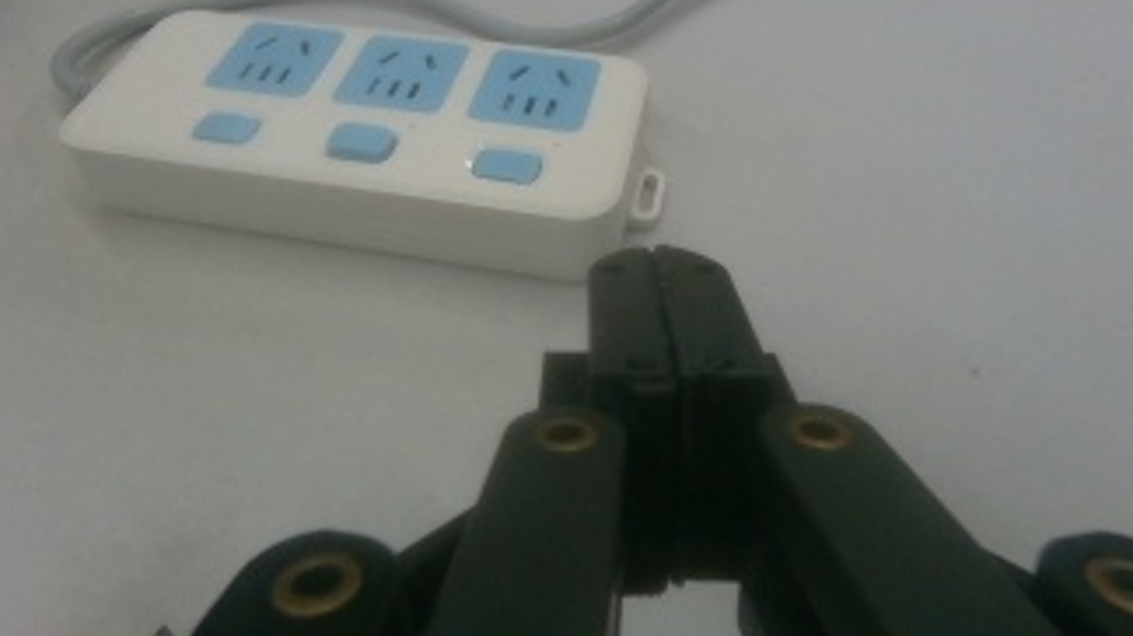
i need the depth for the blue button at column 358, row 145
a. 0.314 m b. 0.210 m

b

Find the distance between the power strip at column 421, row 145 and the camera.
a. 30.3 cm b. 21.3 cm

b

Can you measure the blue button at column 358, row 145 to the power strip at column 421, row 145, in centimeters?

1.7 cm.

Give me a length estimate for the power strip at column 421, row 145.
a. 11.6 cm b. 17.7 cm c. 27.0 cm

b

